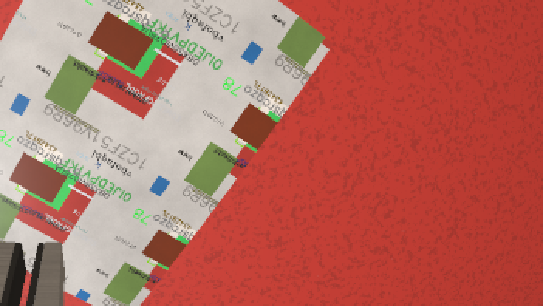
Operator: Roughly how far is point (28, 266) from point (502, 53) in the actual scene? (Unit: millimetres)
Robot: The distance is about 465 mm.
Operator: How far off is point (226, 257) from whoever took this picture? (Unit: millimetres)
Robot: Roughly 402 mm.
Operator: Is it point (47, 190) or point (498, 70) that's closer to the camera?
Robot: Point (47, 190) is nearer.
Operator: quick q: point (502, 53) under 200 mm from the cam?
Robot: No
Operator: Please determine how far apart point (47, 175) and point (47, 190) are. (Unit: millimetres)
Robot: They're about 13 mm apart.
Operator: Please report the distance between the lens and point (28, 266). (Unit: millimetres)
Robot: Roughly 356 mm.
